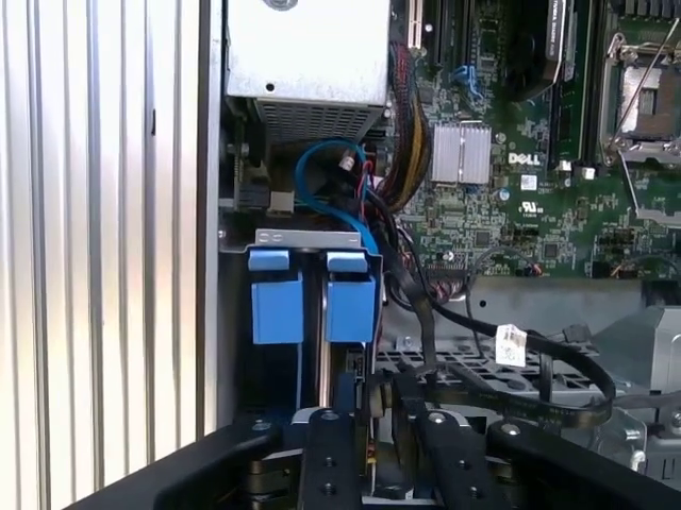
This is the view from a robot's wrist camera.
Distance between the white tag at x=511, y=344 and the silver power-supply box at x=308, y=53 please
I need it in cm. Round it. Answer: about 15 cm
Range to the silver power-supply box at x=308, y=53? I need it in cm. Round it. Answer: about 16 cm
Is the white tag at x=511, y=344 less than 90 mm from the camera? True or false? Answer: false
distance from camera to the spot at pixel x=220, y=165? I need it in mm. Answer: about 163 mm
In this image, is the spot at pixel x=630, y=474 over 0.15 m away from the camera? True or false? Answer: false
